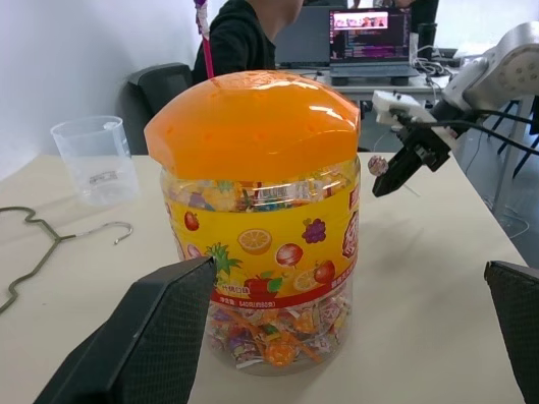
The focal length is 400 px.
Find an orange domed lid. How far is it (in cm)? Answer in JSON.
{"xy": [259, 126], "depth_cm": 22.8}
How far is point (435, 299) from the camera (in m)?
0.379
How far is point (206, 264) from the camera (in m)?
0.097
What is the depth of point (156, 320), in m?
0.067
